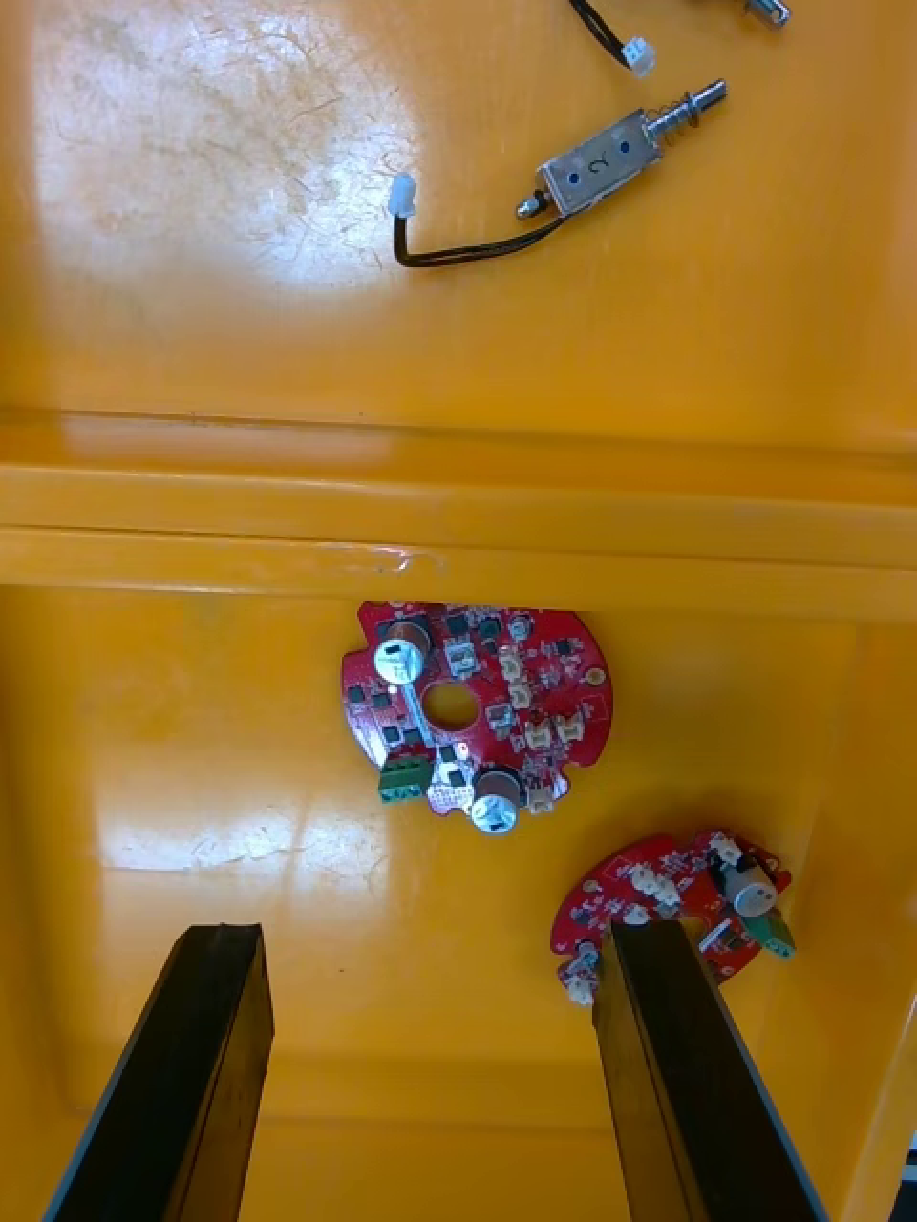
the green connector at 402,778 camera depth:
26 cm
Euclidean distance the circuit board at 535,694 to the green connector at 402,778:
5 cm
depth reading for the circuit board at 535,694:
25 cm
